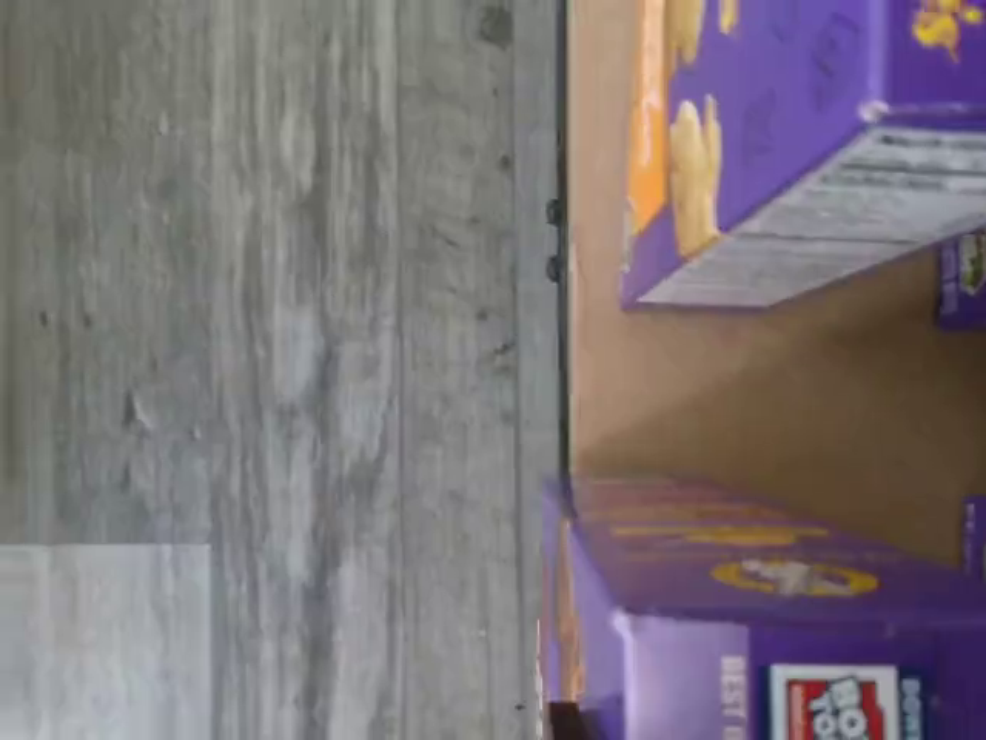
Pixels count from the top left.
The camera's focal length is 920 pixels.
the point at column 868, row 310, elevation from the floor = 7.0 centimetres
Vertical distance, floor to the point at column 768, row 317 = 6.8 centimetres
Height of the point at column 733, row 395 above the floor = 6.8 centimetres
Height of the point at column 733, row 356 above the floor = 6.8 centimetres
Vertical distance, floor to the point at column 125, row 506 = 0.0 centimetres
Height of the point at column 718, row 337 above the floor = 6.8 centimetres
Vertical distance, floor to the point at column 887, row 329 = 7.0 centimetres
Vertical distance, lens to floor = 37.7 centimetres
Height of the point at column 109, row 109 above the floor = 0.0 centimetres
